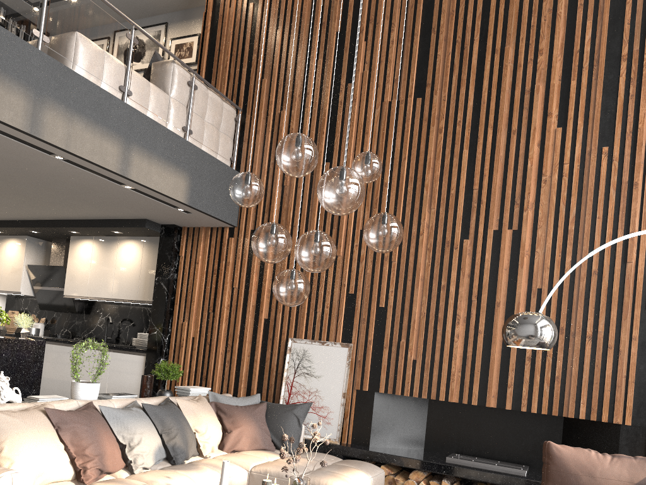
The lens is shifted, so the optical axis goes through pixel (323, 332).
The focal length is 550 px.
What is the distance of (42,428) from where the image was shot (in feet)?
10.9

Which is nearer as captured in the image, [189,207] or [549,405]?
[549,405]

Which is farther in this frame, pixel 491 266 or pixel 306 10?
pixel 306 10

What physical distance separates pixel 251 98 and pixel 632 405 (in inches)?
196

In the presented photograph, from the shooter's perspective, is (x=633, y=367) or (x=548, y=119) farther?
(x=548, y=119)

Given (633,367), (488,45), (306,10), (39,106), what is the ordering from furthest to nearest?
(306,10) → (488,45) → (633,367) → (39,106)

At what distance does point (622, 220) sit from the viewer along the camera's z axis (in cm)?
462

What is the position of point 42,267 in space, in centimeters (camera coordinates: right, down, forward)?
(-389, -90, 766)

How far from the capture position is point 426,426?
5641mm

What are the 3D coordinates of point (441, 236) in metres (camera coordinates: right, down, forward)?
(1.13, -0.91, 5.26)

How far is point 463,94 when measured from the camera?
17.3ft

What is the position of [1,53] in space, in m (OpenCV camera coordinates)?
(-2.12, -1.83, 3.64)

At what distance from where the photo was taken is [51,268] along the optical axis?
7594 millimetres

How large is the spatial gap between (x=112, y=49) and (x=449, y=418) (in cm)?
450

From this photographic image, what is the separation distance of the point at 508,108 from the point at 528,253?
4.52ft

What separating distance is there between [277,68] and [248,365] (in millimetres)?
3336

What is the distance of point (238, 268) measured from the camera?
6.17m

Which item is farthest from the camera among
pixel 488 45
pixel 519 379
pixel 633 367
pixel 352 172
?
pixel 488 45

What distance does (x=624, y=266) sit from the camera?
4607 mm

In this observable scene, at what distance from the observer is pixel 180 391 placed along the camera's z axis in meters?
5.52

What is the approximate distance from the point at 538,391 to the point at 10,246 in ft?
24.0

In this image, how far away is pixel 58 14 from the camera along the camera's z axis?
408 centimetres

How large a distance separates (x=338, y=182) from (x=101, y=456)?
2.31 metres
